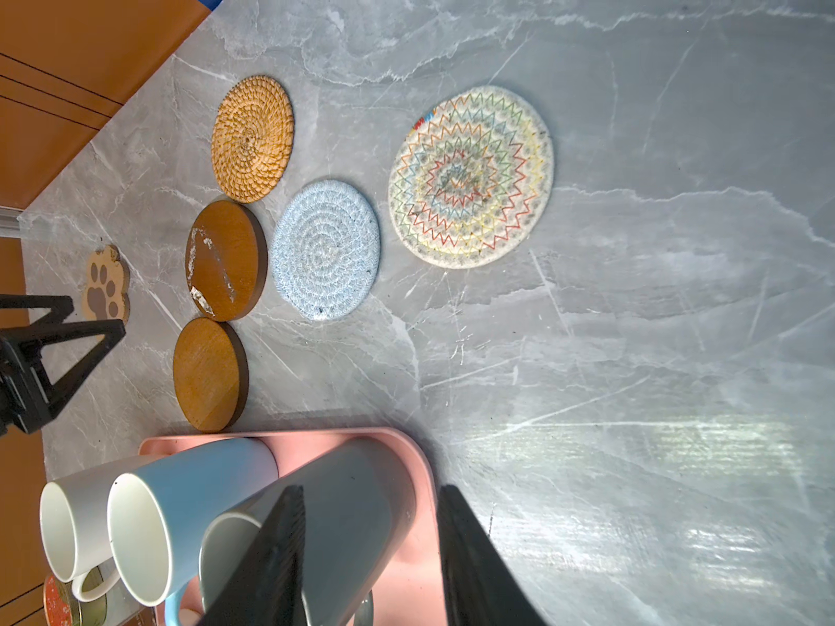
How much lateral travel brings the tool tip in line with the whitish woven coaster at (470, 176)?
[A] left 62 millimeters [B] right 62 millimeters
B
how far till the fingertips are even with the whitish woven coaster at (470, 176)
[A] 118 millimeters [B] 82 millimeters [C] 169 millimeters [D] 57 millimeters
C
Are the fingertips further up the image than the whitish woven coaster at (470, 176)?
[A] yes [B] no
B
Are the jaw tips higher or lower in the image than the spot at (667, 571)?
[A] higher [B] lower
A
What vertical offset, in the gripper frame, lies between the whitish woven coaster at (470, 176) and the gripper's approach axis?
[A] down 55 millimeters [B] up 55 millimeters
B
